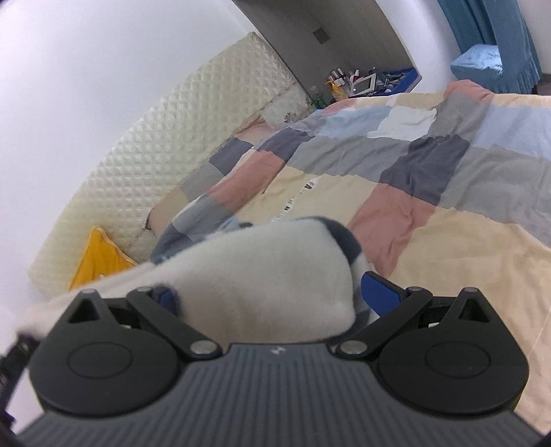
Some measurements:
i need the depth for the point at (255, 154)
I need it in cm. It's roughly 87.5 cm from the lens.
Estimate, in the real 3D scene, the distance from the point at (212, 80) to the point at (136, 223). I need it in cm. I'd say 73.2 cm.
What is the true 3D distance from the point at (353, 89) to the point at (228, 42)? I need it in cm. 69.9 cm
